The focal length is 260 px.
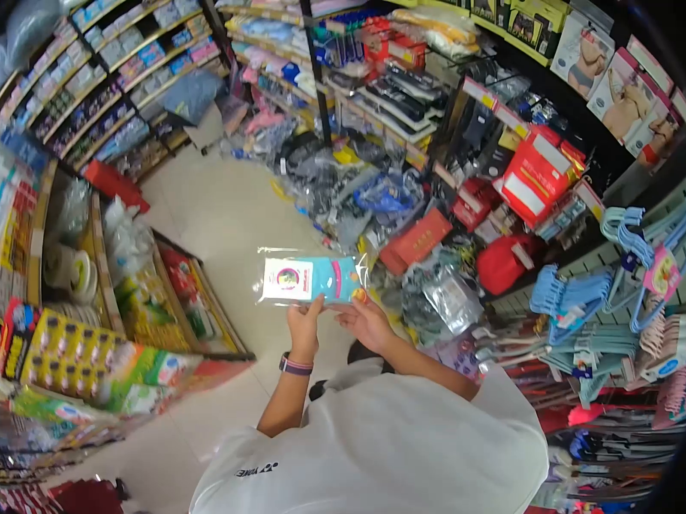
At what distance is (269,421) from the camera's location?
0.40 metres

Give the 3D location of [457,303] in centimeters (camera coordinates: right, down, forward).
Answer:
(49.2, 19.5, 104.4)

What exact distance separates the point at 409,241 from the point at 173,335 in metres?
1.05

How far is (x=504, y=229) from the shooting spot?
739 millimetres

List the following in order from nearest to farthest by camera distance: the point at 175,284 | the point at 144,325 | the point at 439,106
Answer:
the point at 144,325, the point at 439,106, the point at 175,284

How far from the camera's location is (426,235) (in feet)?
3.54

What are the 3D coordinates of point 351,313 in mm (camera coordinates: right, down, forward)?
(17, 115, 534)

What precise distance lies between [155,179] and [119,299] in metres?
1.81

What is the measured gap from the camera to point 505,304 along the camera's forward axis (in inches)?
38.65

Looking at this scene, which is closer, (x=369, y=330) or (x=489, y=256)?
(x=369, y=330)

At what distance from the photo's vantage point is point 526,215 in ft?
1.99

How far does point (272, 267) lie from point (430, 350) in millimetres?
1100

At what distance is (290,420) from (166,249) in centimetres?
128.0

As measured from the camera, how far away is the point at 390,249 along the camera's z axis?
1184mm

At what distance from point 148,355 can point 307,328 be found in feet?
1.64

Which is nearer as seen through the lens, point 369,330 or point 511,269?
point 369,330

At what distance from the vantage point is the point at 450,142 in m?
0.84

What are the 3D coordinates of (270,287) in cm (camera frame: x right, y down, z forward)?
(-13.5, 5.7, 47.8)

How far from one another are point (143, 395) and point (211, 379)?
0.60m

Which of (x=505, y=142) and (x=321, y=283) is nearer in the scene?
(x=321, y=283)

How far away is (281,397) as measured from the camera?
1.388 ft

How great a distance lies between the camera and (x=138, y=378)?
51.8 cm

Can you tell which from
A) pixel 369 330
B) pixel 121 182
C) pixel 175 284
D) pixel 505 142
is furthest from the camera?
pixel 121 182
